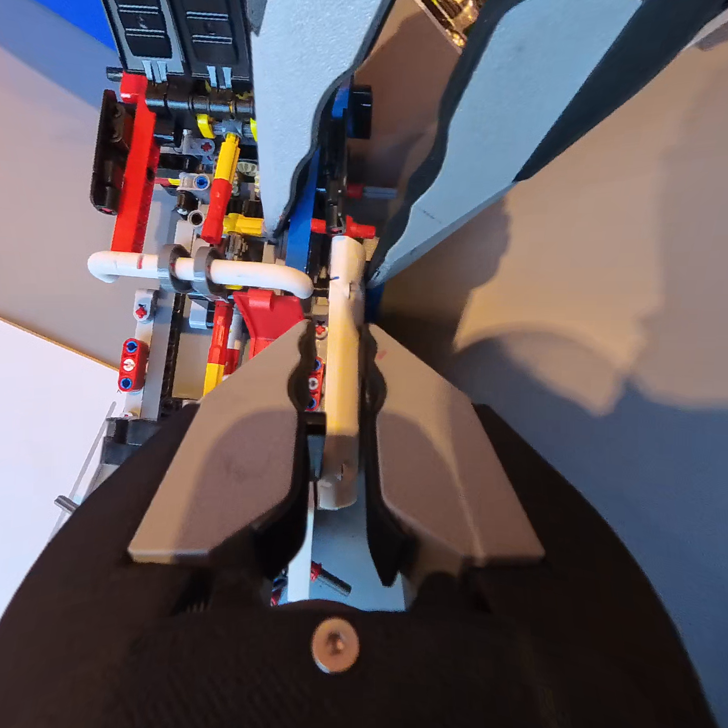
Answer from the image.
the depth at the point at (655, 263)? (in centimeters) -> Maybe 20.0 cm.
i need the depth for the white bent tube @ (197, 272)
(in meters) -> Estimated at 0.128 m.
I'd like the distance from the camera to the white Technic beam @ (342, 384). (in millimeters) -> Around 137 mm.
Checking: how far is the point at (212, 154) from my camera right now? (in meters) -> The point at (212, 154) sits about 0.165 m away.
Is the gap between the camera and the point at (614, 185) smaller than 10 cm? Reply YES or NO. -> NO
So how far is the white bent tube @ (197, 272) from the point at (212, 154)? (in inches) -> 2.7 in or so.
